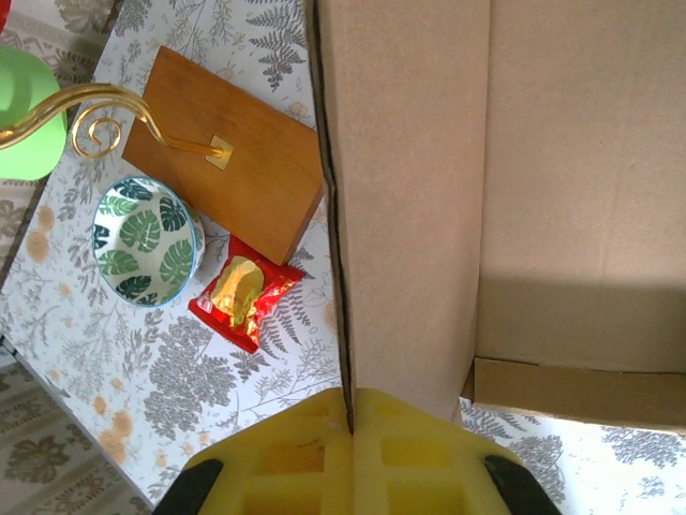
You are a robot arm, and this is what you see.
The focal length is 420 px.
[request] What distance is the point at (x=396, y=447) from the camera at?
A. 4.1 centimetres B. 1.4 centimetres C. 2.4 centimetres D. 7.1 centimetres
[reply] D. 7.1 centimetres
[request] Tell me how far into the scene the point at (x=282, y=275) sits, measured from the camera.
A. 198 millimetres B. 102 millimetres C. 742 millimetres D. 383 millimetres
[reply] D. 383 millimetres
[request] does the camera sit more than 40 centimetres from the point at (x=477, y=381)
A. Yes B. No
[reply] B. No
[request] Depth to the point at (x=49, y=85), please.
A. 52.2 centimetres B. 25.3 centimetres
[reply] B. 25.3 centimetres
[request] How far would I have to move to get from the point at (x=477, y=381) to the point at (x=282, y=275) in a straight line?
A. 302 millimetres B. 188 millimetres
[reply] B. 188 millimetres
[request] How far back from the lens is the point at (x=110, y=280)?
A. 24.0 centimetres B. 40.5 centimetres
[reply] B. 40.5 centimetres
